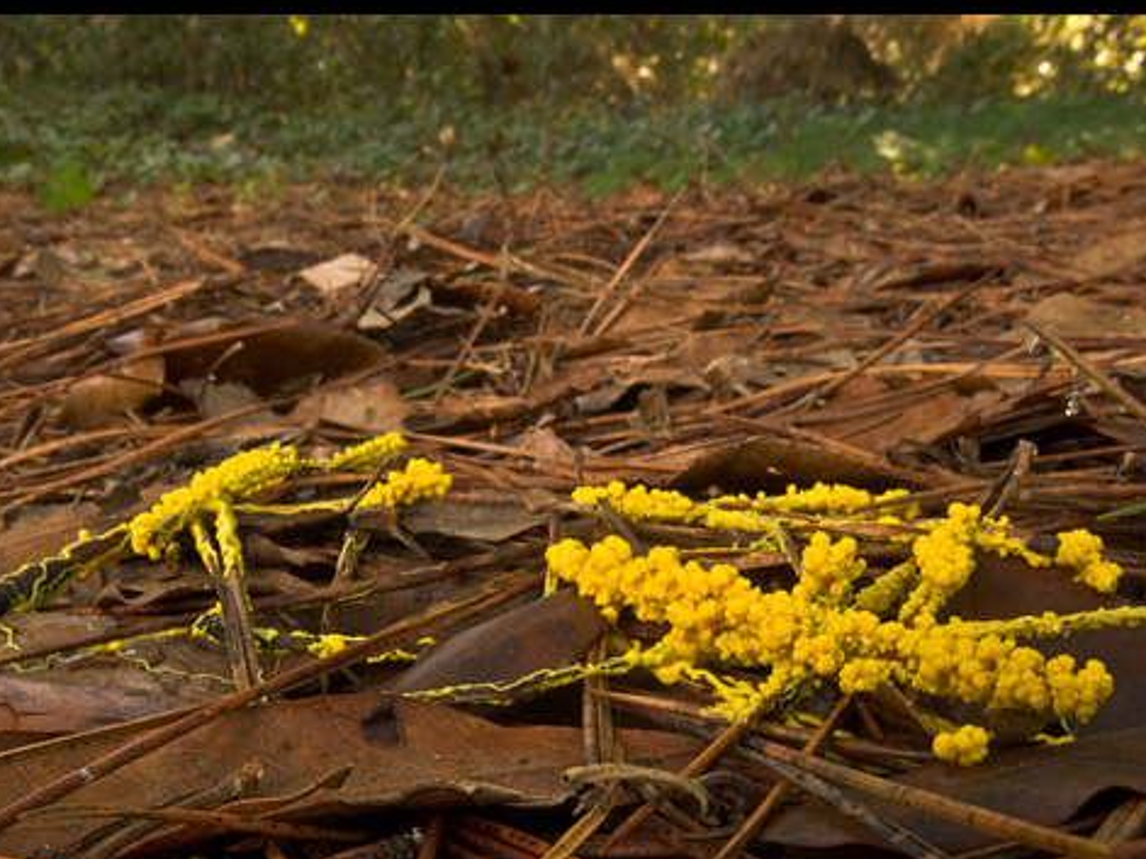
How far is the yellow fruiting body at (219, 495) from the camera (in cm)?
27.9
